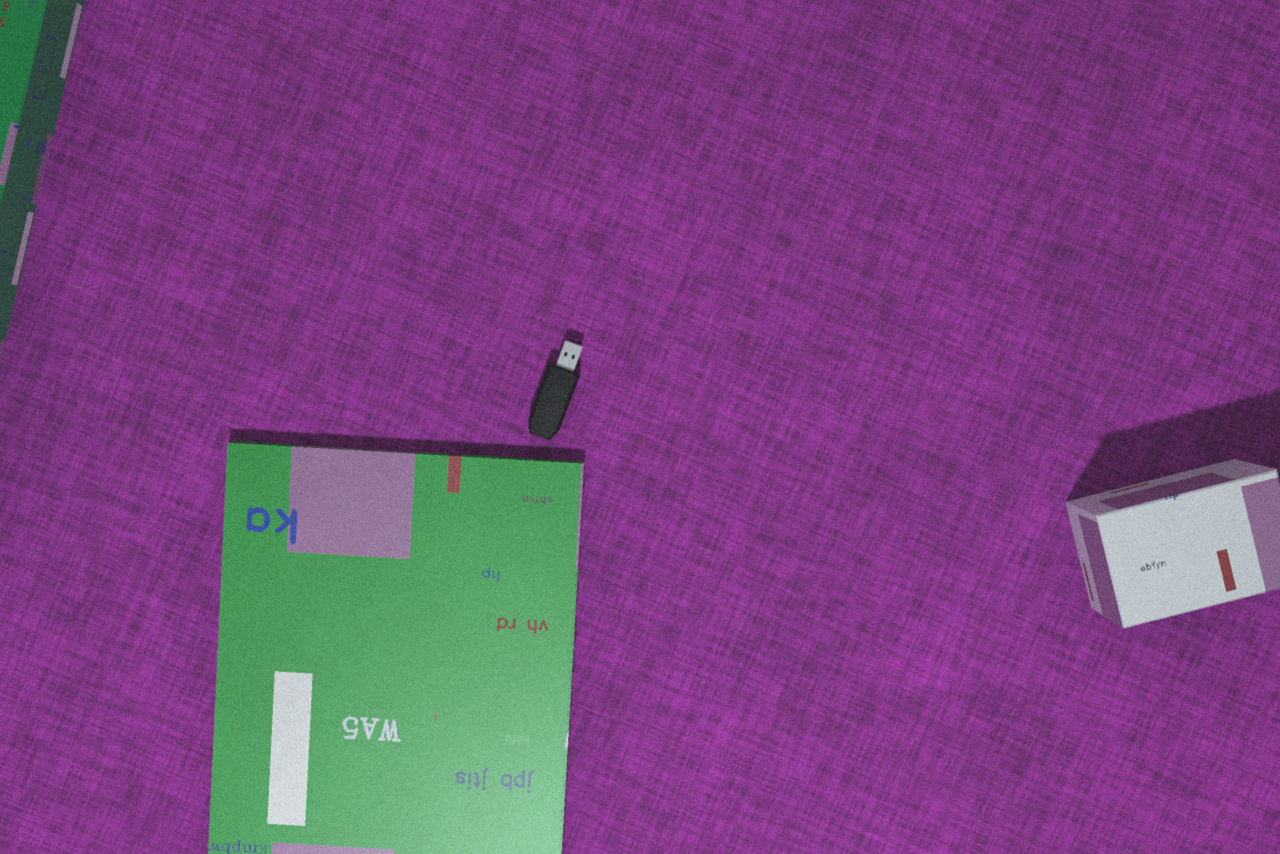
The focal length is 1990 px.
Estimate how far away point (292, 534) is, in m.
0.875
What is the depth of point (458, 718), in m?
0.880
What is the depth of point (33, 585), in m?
0.888
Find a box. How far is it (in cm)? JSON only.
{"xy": [1180, 541], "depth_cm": 82.7}
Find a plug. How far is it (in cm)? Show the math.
Position in the image: (555, 393)
Edge pixels: (539, 436), (574, 343)
Size in pixels = sqrt((574 - 539)^2 + (436 - 343)^2) = 99 px
Actual size ≈ 4.3 cm
Depth = focal length * actual size / size in pixels = 1990 * 4.3 / 99 = 86.4 cm
